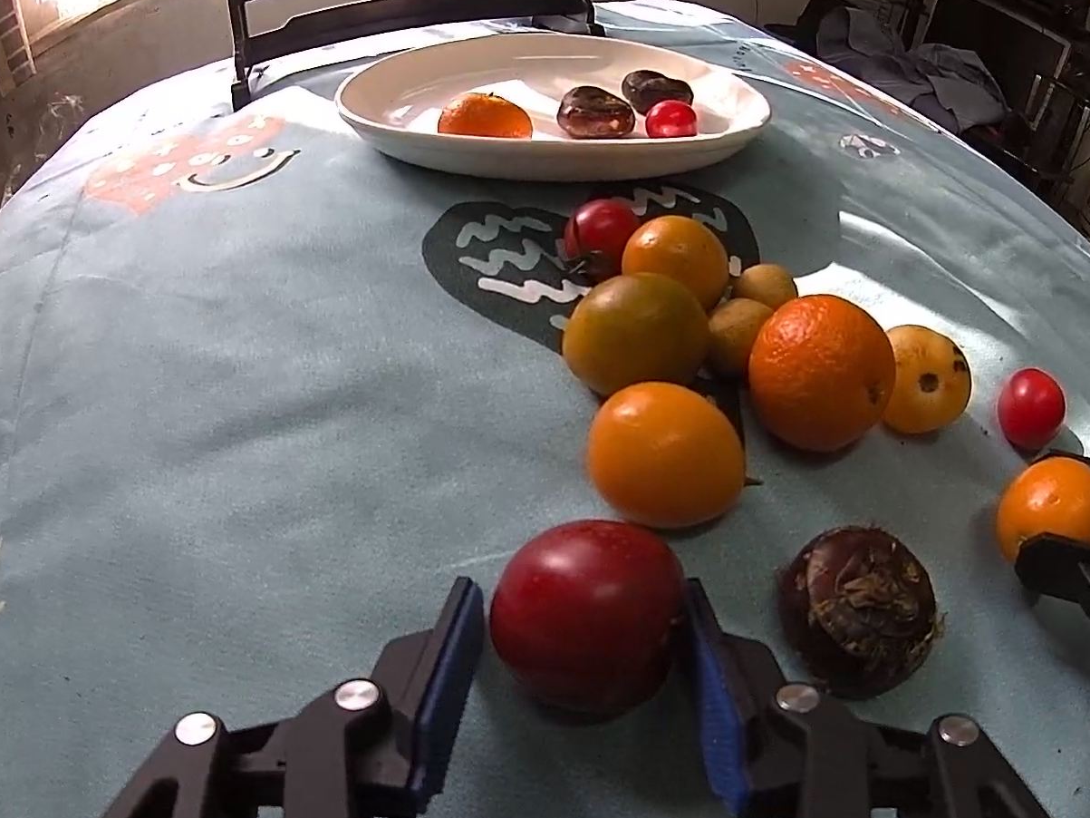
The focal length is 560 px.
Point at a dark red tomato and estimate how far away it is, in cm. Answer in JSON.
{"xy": [585, 618], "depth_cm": 9.5}
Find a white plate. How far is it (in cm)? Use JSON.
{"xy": [558, 160], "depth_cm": 20.9}
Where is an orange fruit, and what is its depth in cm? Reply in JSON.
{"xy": [1054, 507], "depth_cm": 11.0}
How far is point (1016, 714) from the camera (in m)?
0.11
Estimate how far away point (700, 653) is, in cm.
9.4
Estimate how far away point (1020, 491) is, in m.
0.12
